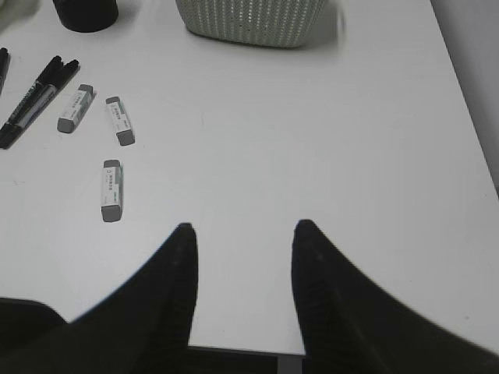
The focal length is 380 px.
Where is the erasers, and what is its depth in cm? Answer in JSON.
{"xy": [112, 189], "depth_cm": 35.4}
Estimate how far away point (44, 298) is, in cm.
30.7
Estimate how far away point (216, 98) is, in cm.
43.7
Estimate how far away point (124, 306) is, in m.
0.074
